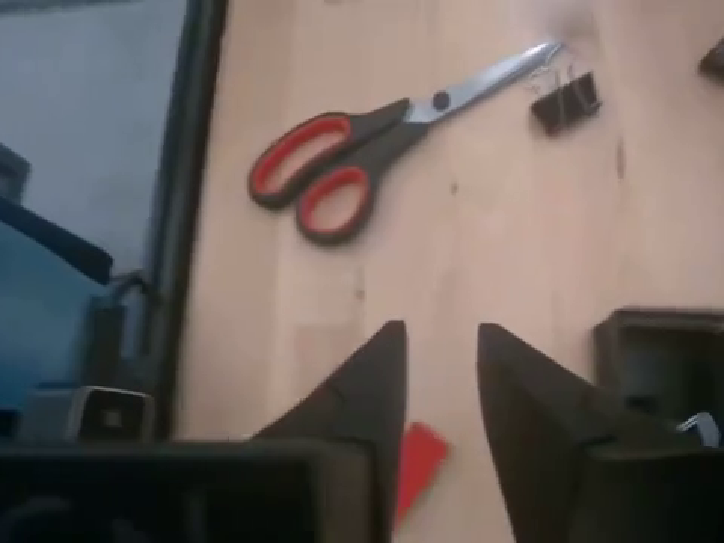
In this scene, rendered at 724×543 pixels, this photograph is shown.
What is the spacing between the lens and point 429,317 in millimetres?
234

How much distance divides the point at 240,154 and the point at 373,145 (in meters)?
0.080

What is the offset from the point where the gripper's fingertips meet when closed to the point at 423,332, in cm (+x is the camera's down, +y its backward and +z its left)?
(1.1, -12.4, -1.1)

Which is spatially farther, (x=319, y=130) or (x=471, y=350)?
(x=319, y=130)

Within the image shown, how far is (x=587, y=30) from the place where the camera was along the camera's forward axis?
0.269 meters

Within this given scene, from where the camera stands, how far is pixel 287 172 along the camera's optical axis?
0.267 metres

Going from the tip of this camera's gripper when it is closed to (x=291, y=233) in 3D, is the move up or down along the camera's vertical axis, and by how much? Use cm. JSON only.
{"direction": "up", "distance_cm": 3.9}

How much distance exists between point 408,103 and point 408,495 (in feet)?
0.642

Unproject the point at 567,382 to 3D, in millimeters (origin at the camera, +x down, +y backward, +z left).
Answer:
(17, -72, -31)

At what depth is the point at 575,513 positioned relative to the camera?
59 millimetres

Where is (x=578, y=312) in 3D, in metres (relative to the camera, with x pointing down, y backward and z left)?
(0.020, -0.223, -0.102)

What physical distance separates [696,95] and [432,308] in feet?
0.598

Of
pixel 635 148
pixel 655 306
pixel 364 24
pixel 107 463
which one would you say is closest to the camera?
pixel 107 463

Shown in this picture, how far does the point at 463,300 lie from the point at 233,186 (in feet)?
0.470

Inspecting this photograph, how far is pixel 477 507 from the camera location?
20.3cm

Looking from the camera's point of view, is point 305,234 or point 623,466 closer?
point 623,466

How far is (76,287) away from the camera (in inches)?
8.76

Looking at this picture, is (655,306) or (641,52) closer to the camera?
(655,306)

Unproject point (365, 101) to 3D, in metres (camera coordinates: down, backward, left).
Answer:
(-0.097, -0.280, -0.003)

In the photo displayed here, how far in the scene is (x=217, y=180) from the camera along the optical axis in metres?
0.282

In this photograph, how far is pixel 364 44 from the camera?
293mm

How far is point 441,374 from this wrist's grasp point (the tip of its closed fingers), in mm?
121

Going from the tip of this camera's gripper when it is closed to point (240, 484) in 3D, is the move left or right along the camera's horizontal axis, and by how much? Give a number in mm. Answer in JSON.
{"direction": "left", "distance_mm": 27}

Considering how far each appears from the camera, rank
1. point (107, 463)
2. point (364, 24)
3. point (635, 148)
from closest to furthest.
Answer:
point (107, 463), point (635, 148), point (364, 24)

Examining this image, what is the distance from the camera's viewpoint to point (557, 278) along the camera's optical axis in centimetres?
23.0

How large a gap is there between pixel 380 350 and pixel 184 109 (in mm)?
260

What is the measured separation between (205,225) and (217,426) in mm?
107
